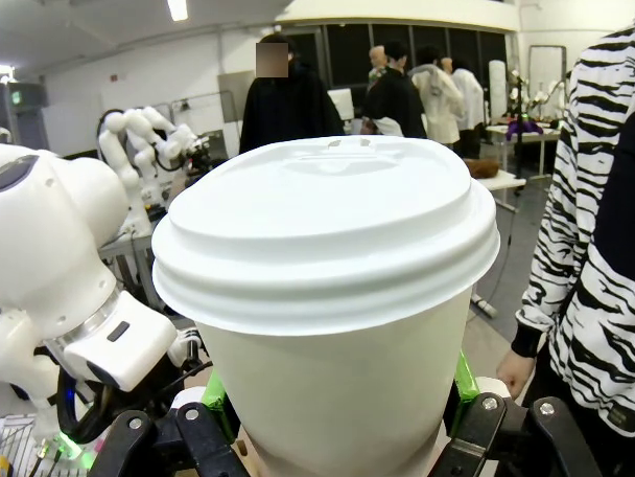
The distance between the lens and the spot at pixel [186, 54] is 5.45 m.
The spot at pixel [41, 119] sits 4.65 m from the camera.
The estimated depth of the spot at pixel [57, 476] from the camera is 0.63 m.
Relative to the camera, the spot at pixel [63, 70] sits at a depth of 4.81 m.
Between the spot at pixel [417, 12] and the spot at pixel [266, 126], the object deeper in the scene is the spot at pixel [417, 12].
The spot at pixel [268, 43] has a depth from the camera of 1.85 m.
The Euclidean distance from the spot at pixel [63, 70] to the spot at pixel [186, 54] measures 2.15 m.
